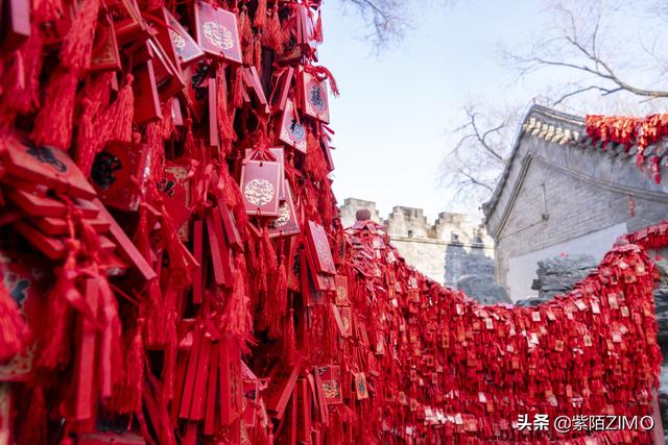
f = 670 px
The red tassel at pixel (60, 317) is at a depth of 69 centimetres.
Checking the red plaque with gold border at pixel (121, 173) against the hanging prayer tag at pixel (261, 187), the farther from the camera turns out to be the hanging prayer tag.
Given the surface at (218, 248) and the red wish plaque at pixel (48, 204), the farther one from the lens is the surface at (218, 248).
